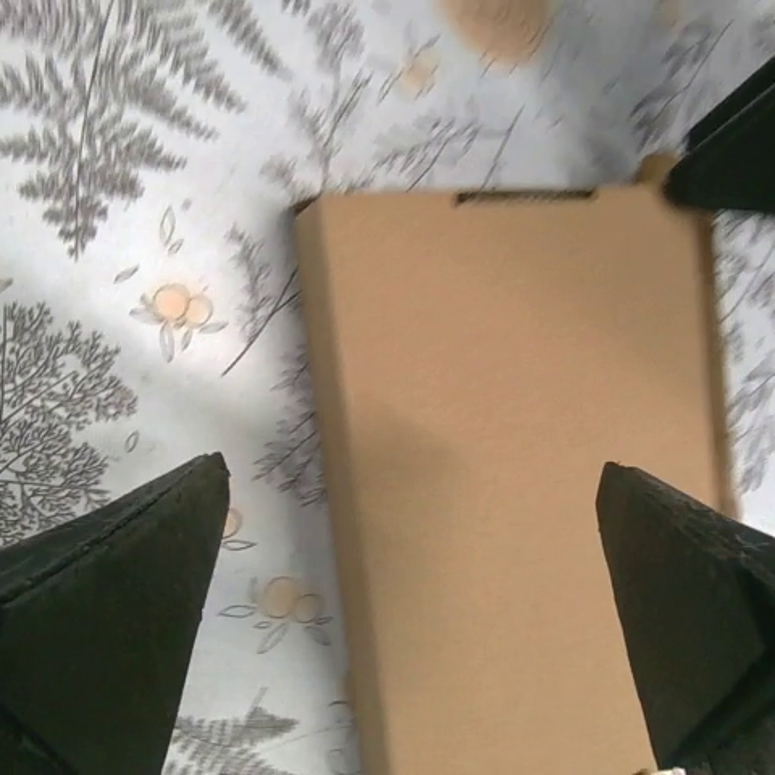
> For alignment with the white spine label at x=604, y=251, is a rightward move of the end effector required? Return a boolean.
I don't see a white spine label.
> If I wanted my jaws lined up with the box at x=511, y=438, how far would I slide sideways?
About 2.9 cm to the right, I think.
